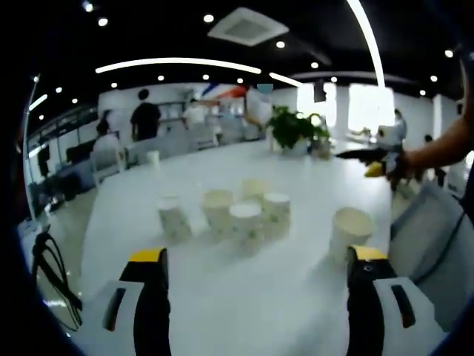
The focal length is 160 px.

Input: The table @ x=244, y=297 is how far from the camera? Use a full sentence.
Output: In camera coordinates, the table @ x=244, y=297 has a depth of 18.1 centimeters.
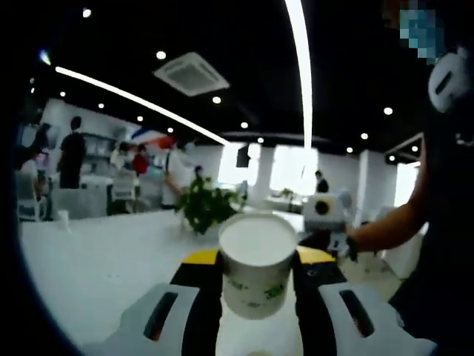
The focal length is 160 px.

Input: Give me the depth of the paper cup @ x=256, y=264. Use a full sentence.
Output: Measured from the camera, the paper cup @ x=256, y=264 is 7.9 centimeters away.
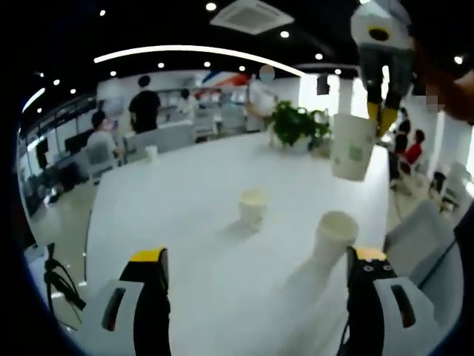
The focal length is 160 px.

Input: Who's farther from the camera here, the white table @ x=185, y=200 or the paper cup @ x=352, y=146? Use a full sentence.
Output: Out of the white table @ x=185, y=200 and the paper cup @ x=352, y=146, the one further from the camera is the white table.
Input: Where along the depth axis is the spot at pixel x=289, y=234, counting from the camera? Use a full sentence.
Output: From where the picture was taken, the spot at pixel x=289, y=234 is about 34.7 centimeters away.
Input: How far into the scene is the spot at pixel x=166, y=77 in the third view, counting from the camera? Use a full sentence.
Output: The camera depth at the spot at pixel x=166, y=77 in the third view is 343.4 centimeters.
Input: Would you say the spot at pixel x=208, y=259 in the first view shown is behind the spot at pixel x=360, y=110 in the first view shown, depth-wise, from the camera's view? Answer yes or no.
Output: no
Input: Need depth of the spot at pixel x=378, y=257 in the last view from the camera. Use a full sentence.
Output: The distance from the camera to the spot at pixel x=378, y=257 in the last view is 6.6 centimeters.
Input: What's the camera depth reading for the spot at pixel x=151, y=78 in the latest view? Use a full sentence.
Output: The range from the camera to the spot at pixel x=151, y=78 in the latest view is 313.4 centimeters.
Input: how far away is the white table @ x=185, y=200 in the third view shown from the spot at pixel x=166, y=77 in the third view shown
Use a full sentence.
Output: Going straight from the spot at pixel x=166, y=77 in the third view shown to the white table @ x=185, y=200 in the third view shown covers 498.2 centimeters.
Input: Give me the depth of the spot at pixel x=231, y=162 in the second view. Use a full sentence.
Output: Measured from the camera, the spot at pixel x=231, y=162 in the second view is 578.4 centimeters away.
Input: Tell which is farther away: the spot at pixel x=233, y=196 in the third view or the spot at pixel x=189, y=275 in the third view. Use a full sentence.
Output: Between the spot at pixel x=233, y=196 in the third view and the spot at pixel x=189, y=275 in the third view, the greater distance from the camera belongs to the spot at pixel x=233, y=196 in the third view.
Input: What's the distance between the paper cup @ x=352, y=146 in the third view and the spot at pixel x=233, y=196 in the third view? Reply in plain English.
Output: Straight-line distance, the paper cup @ x=352, y=146 in the third view to the spot at pixel x=233, y=196 in the third view: 38.5 centimeters.
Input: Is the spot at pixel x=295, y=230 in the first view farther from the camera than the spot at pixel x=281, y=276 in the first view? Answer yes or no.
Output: yes
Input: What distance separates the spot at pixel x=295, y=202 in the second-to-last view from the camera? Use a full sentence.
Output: Judging by eye, the spot at pixel x=295, y=202 in the second-to-last view is 329.4 centimeters from the camera.
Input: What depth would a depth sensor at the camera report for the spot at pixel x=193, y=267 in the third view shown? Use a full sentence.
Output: The spot at pixel x=193, y=267 in the third view shown has a depth from the camera of 26.0 centimeters.
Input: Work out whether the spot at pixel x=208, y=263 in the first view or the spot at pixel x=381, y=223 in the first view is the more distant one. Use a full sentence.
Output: Looking at the spot at pixel x=208, y=263 in the first view and the spot at pixel x=381, y=223 in the first view, the one further back is the spot at pixel x=381, y=223 in the first view.
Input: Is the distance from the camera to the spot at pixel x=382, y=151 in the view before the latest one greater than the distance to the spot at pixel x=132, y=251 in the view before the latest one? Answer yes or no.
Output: yes
